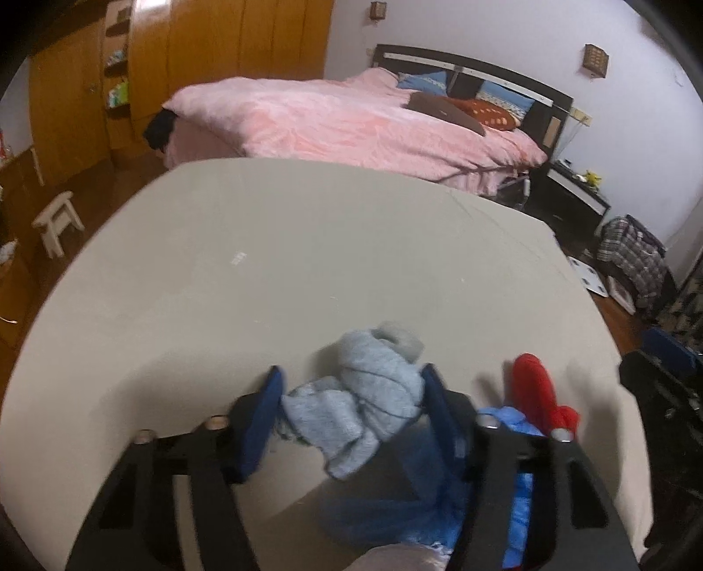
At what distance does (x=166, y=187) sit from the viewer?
0.256 metres

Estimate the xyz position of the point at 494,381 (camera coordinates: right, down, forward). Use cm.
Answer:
(8.7, 5.1, 14.3)

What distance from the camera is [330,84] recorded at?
1.376 metres

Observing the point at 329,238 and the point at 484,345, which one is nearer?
the point at 484,345

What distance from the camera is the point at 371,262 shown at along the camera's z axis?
19.8cm

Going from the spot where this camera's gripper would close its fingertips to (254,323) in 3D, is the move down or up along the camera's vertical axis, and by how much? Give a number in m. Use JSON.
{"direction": "up", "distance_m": 0.021}

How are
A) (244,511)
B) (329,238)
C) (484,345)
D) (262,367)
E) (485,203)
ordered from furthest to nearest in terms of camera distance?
(485,203) → (329,238) → (484,345) → (262,367) → (244,511)

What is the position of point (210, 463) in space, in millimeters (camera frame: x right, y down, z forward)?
(-37, 43, 54)

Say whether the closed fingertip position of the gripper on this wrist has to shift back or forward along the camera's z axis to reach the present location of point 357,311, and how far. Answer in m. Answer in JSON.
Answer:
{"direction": "forward", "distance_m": 0.035}

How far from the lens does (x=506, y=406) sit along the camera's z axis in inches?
5.22

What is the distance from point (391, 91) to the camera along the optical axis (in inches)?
62.01

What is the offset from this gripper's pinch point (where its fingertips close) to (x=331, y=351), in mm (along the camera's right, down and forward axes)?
(-11, -7, 15)

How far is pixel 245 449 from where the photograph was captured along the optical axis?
2.56 inches

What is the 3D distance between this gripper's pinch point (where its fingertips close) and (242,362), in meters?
0.057

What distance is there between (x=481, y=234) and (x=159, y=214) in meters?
0.338

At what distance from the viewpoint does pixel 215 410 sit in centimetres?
11.2

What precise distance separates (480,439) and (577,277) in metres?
0.311

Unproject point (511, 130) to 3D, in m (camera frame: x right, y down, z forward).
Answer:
(1.034, -1.091, 1.256)

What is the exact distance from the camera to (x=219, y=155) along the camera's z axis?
0.550m

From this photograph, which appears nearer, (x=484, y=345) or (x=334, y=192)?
(x=484, y=345)

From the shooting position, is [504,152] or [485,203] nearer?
[485,203]

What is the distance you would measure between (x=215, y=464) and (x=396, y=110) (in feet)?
2.847

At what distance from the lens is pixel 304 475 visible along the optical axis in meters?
0.100

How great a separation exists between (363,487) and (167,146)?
1715mm

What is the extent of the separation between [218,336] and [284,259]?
0.075 meters

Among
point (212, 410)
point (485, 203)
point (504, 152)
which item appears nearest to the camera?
point (212, 410)

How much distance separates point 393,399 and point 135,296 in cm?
18.2
